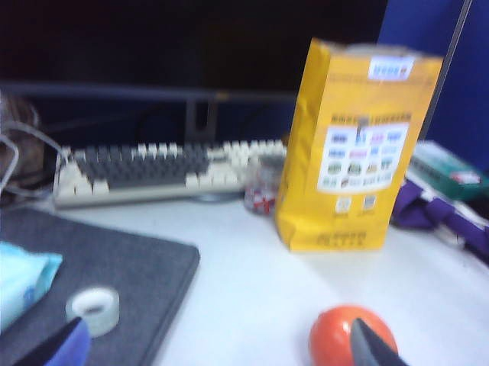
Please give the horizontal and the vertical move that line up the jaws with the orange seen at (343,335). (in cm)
Approximately 8.6 cm to the right and 17.5 cm down.

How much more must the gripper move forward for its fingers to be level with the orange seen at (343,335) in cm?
About 13.1 cm, forward only.

